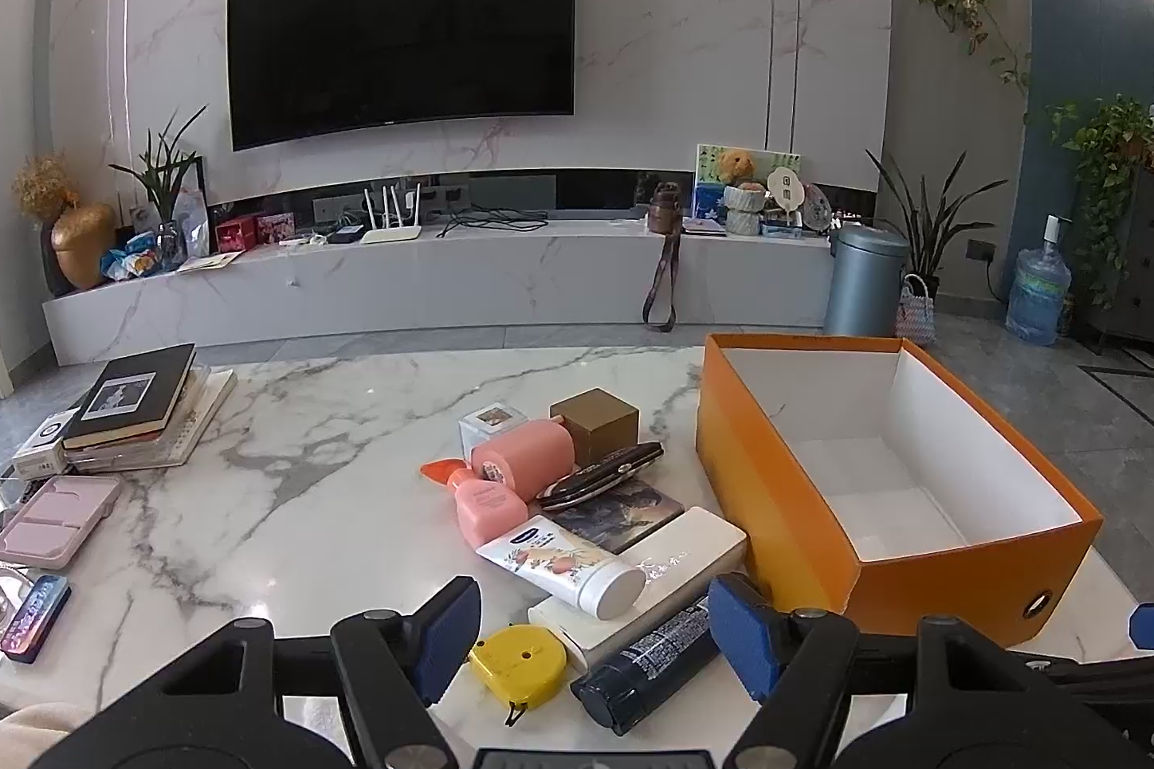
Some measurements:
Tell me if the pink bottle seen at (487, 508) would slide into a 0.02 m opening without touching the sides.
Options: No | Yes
No
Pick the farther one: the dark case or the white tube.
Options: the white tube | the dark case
the dark case
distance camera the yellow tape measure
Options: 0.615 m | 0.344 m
0.344 m
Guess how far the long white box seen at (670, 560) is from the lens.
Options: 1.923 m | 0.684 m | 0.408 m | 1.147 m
0.408 m
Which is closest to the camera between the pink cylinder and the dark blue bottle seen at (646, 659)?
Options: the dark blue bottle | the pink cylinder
the dark blue bottle
